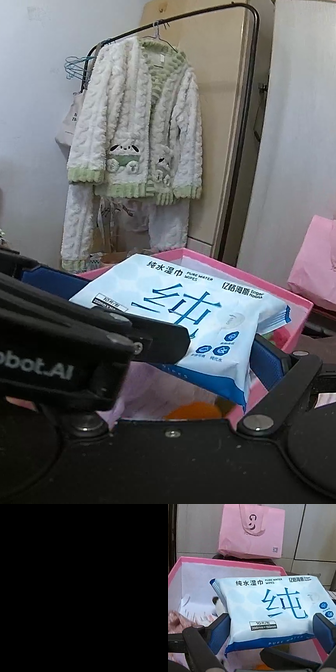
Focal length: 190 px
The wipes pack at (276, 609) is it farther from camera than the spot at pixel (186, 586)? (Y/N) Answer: N
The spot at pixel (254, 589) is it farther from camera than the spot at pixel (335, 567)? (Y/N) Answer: N
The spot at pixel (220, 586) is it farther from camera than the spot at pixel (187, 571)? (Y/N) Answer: N
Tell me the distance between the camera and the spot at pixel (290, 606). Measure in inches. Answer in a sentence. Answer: It's roughly 6.2 in from the lens.
